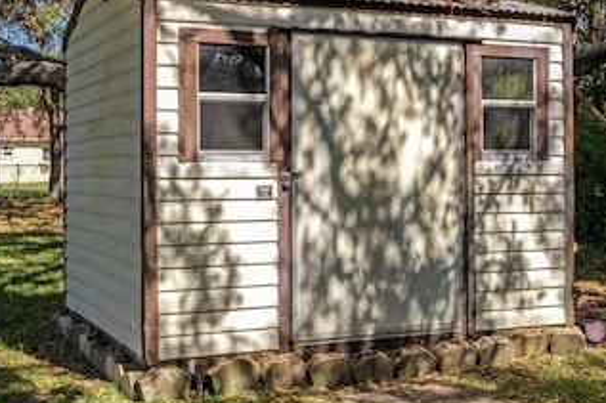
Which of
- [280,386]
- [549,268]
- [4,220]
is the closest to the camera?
[280,386]

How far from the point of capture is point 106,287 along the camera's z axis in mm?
6777

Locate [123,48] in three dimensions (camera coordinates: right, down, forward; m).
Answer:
(-1.33, -1.14, 6.25)

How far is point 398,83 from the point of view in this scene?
6.44 metres

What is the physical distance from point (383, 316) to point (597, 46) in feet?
19.6

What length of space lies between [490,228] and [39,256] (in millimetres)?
8850

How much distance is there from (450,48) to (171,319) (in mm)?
2974

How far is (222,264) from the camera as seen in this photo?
234 inches

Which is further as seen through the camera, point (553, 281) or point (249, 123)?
point (553, 281)

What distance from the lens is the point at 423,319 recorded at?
21.8ft

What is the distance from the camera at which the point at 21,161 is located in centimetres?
5078

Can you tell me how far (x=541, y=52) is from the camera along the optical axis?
22.9ft

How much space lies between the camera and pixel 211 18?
5.86 meters

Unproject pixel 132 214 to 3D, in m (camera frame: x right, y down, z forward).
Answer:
(-1.20, 0.09, 6.04)

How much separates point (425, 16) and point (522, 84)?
1.10 m

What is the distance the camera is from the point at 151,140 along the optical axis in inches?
224

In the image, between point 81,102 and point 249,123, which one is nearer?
point 249,123

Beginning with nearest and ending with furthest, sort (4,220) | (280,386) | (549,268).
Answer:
(280,386) < (549,268) < (4,220)

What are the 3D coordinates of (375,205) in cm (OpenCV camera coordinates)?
(55, 2, 640)

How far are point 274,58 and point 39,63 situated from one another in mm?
6146

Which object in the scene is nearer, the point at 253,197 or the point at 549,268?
the point at 253,197

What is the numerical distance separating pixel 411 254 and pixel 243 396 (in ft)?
5.50

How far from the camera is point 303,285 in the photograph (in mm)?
6187
